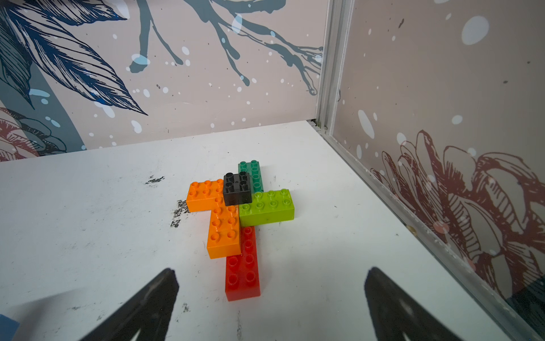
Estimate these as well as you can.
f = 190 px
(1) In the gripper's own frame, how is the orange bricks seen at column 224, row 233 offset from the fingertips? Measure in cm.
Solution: 4.9 centimeters to the left, 5.6 centimeters down, 8.5 centimeters forward.
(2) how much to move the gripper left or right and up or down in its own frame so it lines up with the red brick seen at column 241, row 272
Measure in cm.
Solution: 3.0 centimeters to the left, 8.0 centimeters down.
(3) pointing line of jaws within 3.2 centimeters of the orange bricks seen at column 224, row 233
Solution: No.
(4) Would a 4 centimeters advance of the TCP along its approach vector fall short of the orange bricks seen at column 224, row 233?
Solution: Yes.
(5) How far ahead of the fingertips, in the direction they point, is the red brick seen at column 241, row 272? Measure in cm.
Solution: 6.2 centimeters.
